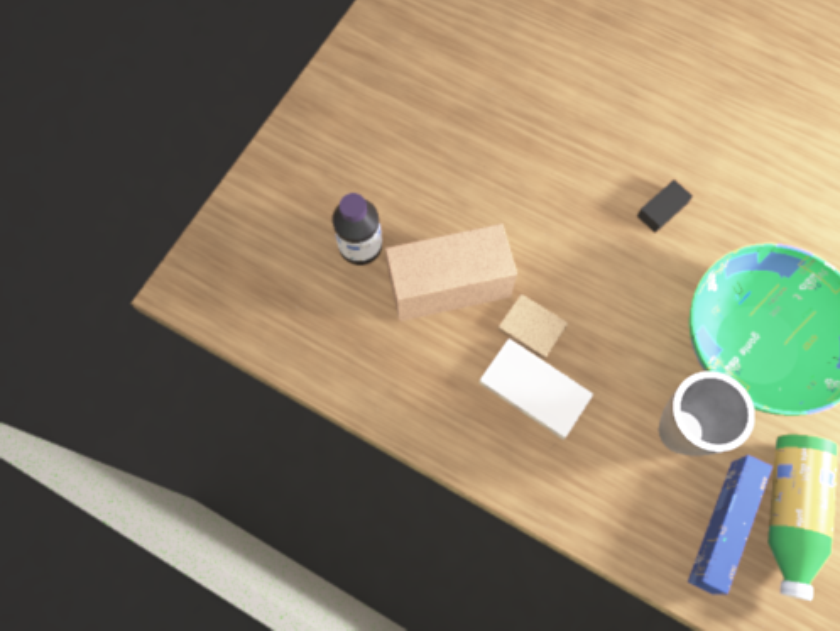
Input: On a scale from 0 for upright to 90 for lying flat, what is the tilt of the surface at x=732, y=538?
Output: approx. 90 deg
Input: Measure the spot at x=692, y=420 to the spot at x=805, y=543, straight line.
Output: approx. 171 millimeters
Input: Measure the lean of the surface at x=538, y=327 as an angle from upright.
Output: approx. 90 deg
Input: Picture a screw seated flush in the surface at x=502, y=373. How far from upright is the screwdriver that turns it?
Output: approx. 0 deg
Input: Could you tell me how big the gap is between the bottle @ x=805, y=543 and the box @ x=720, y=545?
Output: approx. 11 millimeters
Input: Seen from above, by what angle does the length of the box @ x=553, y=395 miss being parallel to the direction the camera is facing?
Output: approx. 54 deg
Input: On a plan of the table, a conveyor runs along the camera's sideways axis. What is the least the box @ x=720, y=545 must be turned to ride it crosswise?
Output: approx. 28 deg
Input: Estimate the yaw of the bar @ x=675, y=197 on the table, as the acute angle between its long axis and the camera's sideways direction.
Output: approx. 42 deg
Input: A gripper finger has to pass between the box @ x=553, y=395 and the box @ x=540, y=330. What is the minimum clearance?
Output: approx. 7 millimeters
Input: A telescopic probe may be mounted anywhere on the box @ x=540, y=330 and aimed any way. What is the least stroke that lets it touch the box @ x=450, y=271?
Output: approx. 9 millimeters
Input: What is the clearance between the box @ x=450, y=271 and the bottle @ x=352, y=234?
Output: approx. 24 millimeters
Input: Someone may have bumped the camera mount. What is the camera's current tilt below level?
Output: approx. 71 deg
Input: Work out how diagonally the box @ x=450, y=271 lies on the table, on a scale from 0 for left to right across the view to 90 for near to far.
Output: approx. 13 deg
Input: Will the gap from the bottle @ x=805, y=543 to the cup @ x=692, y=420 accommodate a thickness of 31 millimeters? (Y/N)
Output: Y
